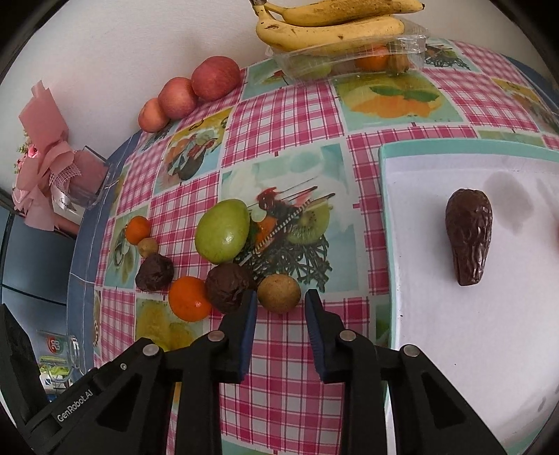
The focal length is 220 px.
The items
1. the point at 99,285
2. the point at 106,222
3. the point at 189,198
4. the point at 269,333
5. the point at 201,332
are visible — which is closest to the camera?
the point at 269,333

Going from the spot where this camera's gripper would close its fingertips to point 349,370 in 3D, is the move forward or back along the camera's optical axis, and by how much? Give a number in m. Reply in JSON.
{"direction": "back", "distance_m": 0.069}

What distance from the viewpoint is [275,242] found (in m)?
0.16

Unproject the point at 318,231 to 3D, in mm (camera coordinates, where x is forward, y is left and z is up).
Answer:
(148, -28, 6)

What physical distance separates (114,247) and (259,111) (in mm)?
294

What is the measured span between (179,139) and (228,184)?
0.16m

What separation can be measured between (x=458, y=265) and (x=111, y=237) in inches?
17.20

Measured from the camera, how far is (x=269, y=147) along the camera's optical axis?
0.610 ft

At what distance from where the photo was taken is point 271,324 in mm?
140

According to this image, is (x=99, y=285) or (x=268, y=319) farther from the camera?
(x=99, y=285)

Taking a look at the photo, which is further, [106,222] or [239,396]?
[106,222]

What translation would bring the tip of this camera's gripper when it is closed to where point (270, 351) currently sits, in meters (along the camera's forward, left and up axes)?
(0.005, 0.007, -0.040)

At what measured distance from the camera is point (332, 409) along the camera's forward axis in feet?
0.34

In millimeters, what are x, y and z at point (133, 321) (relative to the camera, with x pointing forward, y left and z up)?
(203, 176, -97)

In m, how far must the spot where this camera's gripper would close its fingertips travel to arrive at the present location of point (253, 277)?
0.04

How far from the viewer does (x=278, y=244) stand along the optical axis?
158 mm

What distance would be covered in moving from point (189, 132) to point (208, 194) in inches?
5.58

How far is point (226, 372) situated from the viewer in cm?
6.2

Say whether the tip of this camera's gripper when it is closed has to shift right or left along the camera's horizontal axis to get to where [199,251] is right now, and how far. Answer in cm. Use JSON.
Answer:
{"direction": "left", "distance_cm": 5.9}

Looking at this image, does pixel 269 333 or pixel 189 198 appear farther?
pixel 189 198

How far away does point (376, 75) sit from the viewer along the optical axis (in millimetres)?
169

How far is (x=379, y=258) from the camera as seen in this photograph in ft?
0.41

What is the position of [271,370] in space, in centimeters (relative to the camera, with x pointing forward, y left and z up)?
(12.9, 0.5, -9.0)

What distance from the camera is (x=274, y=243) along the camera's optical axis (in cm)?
15.9

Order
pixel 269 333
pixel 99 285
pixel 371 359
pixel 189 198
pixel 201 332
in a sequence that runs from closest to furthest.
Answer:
pixel 371 359, pixel 269 333, pixel 201 332, pixel 189 198, pixel 99 285

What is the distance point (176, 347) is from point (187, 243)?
10.2cm

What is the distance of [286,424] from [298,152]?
0.701 ft
